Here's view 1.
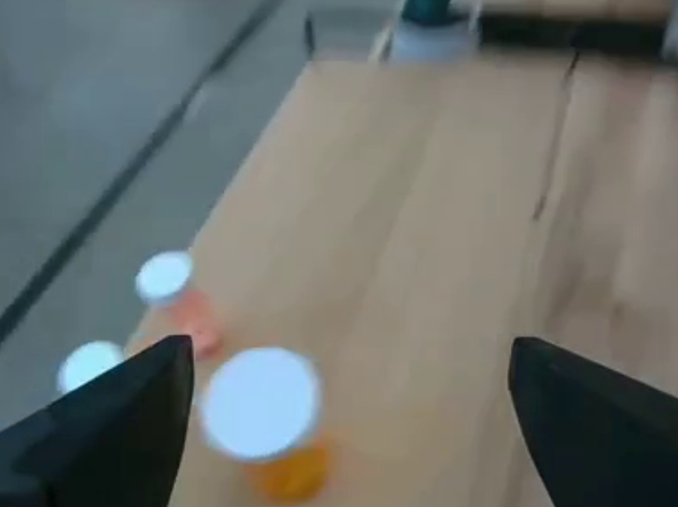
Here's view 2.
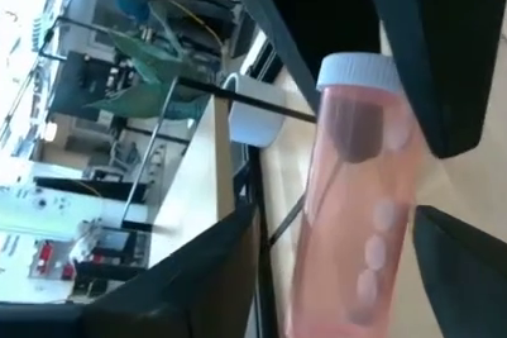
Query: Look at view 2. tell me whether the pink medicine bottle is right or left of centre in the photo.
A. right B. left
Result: A.
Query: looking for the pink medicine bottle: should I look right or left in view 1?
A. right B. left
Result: B.
